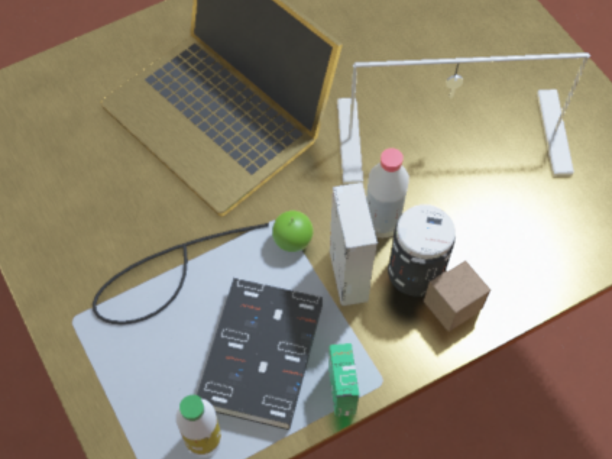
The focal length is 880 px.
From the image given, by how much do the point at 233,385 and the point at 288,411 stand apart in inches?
3.31

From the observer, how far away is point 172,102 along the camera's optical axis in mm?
1450

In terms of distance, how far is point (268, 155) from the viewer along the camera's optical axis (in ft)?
4.58

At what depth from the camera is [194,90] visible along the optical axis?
1463 mm

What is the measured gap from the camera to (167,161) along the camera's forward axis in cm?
139.3

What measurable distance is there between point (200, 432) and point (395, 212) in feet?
1.41

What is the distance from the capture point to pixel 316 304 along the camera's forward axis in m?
1.25

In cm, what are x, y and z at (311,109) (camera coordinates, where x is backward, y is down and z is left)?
(-138.3, -18.5, -0.9)

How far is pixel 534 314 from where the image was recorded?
127.3 cm

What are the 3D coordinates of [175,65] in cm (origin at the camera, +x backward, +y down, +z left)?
(-148.9, -27.2, 21.8)

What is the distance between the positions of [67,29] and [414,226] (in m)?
1.62

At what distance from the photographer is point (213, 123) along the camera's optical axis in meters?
1.43

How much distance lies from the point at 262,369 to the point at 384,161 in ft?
1.08

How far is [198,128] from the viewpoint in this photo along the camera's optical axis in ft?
4.67
